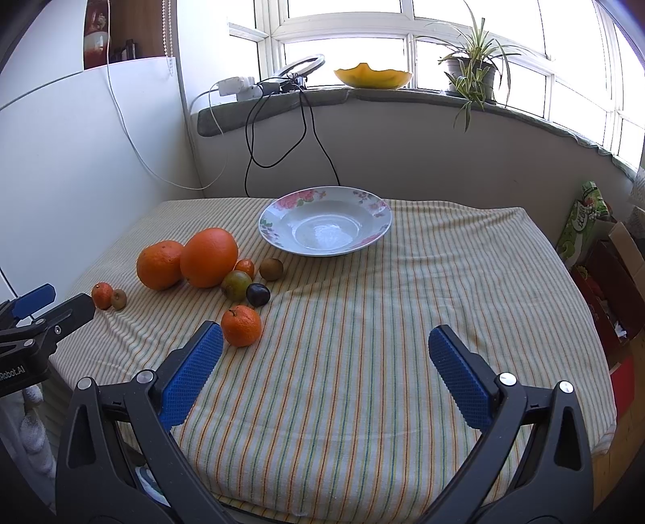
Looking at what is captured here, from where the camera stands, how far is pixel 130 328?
0.21 m

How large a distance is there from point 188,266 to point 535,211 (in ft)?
2.67

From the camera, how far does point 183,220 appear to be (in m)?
0.42

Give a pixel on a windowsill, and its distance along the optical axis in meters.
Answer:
[363, 97], 0.462 meters

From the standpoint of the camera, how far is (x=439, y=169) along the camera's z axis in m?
0.53

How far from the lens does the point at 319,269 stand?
0.29 meters

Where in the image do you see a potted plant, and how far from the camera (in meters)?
[472, 69], 0.323 meters

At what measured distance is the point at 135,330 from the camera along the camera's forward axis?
21.1cm

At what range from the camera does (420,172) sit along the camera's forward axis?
545mm

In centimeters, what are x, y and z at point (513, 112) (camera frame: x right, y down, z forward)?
(45.2, -34.1, 38.6)

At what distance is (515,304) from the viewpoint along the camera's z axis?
0.21 meters

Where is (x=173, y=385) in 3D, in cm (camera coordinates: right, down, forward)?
(-4.8, 4.2, 6.0)

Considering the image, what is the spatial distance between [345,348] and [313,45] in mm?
1378

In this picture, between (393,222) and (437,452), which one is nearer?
(437,452)

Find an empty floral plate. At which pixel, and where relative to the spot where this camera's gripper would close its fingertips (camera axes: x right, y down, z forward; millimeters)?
(325, 232), offset (1, -68, 209)

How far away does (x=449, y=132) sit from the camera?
467 millimetres

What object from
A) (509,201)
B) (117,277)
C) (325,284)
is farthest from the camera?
(509,201)

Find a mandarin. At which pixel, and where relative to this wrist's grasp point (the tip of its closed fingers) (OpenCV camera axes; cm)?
(241, 325), offset (-7.1, 2.3, 6.6)

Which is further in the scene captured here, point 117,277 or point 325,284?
point 117,277

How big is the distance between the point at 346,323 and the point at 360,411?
85 millimetres

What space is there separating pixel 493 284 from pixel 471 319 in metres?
0.07
